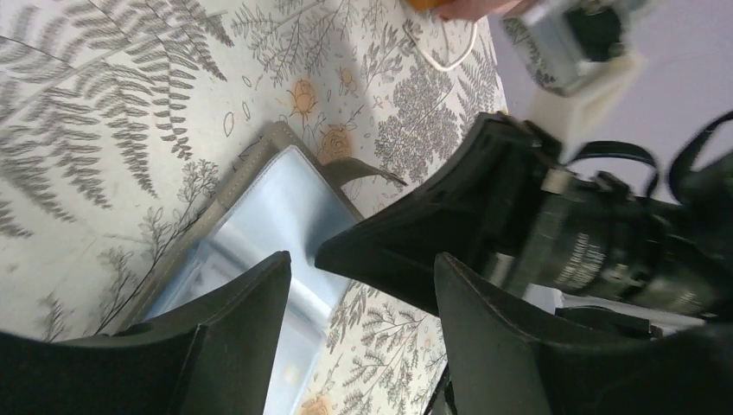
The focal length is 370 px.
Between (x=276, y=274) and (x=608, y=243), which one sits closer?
(x=276, y=274)

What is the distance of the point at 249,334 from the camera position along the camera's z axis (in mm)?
98

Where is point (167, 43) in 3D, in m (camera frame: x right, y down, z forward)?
(-0.088, -0.074, 0.162)

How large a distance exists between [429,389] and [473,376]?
0.862ft

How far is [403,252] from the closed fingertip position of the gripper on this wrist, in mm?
50

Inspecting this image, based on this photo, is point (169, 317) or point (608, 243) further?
point (608, 243)

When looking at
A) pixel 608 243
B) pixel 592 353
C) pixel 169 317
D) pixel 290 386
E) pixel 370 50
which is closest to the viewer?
pixel 592 353

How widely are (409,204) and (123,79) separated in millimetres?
137

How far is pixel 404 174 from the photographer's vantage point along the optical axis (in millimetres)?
307

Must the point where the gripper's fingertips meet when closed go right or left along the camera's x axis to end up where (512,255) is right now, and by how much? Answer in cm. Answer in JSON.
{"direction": "right", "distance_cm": 6.7}

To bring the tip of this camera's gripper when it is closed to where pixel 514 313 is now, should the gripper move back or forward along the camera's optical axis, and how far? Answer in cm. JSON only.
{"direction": "back", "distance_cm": 6.4}

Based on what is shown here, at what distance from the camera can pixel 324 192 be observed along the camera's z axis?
22.8cm

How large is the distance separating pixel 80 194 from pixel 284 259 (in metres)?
0.080

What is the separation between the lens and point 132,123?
0.151 meters

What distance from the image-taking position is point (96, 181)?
141 mm

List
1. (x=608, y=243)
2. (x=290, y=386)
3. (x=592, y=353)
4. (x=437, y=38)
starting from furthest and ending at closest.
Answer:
(x=437, y=38) > (x=290, y=386) > (x=608, y=243) > (x=592, y=353)

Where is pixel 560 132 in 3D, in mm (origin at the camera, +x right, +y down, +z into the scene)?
(82, -34, 158)

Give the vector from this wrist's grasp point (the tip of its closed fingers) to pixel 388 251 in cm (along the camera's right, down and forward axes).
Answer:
(1.3, 0.2, 4.7)

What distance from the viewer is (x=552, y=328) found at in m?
0.074

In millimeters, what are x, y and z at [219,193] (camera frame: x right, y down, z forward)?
(-73, -9, 181)

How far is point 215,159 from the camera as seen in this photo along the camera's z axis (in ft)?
0.588

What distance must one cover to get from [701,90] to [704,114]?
0.032 meters

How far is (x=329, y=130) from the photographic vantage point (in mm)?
240

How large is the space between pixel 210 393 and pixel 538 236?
137mm

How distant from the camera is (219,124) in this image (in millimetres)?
181

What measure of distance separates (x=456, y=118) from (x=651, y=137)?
0.980 feet

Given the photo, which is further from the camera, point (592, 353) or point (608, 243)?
point (608, 243)
